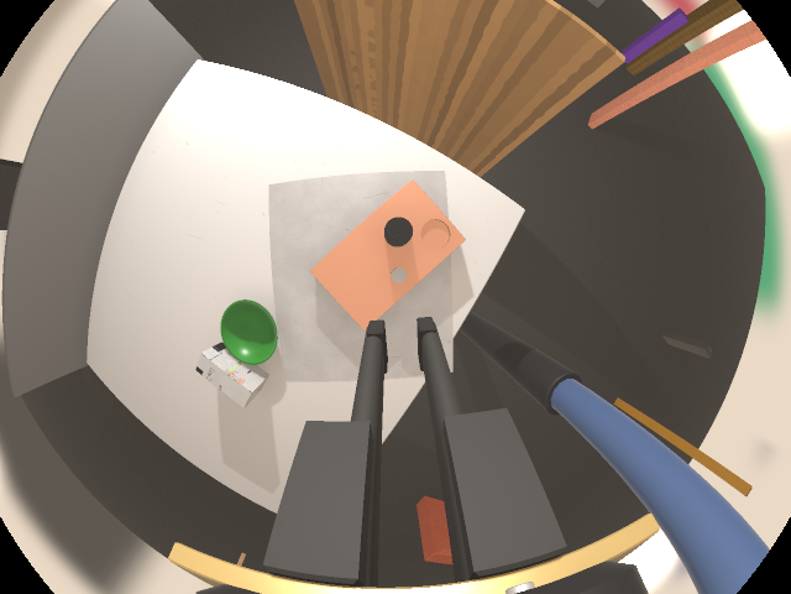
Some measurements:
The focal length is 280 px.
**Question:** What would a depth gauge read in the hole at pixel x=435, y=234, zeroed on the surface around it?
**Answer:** approximately 5mm

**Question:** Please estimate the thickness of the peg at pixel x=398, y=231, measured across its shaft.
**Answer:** approximately 35mm

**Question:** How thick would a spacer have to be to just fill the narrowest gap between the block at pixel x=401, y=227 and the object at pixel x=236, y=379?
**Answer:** approximately 180mm

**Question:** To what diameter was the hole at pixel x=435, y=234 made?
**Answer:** approximately 41mm

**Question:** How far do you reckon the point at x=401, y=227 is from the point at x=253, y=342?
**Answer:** approximately 294mm

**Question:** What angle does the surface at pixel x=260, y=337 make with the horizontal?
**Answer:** approximately 2 degrees

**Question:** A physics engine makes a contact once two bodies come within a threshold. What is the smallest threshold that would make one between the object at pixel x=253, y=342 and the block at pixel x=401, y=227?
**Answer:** approximately 88mm

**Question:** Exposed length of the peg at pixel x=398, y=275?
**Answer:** approximately 10mm

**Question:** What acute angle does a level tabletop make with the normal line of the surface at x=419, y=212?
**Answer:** approximately 90 degrees

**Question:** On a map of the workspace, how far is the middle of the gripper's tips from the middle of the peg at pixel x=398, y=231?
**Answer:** approximately 79mm

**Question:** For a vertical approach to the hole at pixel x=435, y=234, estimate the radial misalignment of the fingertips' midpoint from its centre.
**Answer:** approximately 100mm

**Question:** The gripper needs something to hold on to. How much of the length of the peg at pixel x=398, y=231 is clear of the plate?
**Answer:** approximately 37mm

